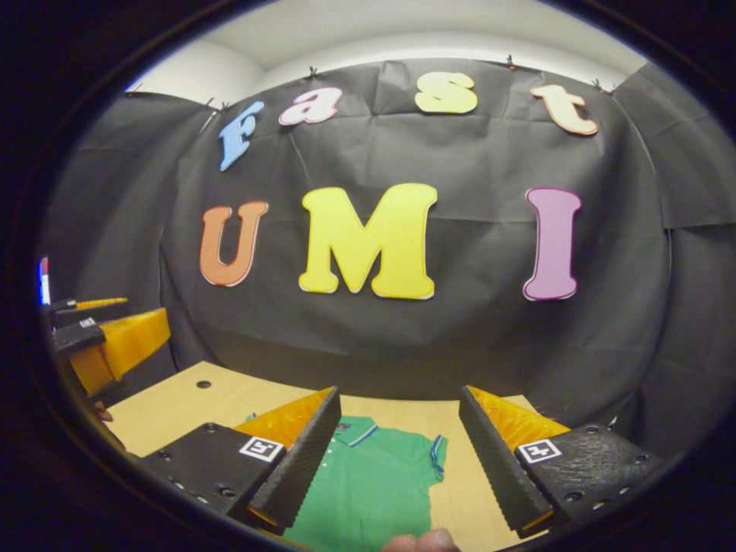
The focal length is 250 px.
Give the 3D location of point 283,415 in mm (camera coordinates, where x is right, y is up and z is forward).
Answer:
(-47, -80, 102)

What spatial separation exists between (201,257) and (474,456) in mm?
1051

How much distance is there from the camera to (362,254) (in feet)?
1.967

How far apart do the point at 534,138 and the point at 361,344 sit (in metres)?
0.852

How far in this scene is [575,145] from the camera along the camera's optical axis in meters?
0.443

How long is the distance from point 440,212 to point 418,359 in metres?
0.419

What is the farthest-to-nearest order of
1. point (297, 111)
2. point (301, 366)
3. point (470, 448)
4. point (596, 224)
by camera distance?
point (297, 111) → point (301, 366) → point (596, 224) → point (470, 448)

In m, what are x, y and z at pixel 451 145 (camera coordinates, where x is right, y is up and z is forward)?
(0.219, 0.423, 0.573)

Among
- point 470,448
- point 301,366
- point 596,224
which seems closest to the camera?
point 470,448

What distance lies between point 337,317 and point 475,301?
13.44 inches

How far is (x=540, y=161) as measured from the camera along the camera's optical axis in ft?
1.615

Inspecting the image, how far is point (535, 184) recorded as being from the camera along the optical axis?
49.4cm

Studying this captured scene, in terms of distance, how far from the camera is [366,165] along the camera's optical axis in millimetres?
619

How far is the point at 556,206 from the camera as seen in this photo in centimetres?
44.0

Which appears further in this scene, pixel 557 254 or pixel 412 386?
pixel 412 386

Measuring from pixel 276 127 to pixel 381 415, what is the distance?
1138 mm

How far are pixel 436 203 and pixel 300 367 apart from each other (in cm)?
63.0

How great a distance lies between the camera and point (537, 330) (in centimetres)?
49.6

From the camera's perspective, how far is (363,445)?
41.1 centimetres

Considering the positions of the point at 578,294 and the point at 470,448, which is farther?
the point at 578,294

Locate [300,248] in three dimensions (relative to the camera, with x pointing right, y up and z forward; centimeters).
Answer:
(-18.7, 8.6, 65.1)

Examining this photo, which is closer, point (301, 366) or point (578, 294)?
point (578, 294)

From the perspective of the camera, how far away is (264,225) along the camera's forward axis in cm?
69.0
